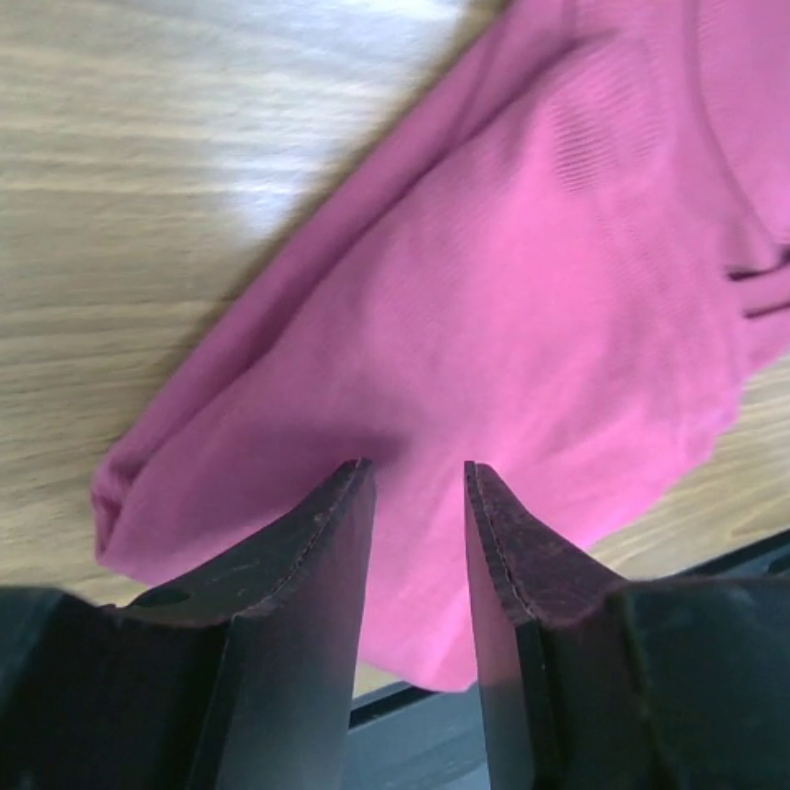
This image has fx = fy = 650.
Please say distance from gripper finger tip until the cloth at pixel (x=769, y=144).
15.8 cm
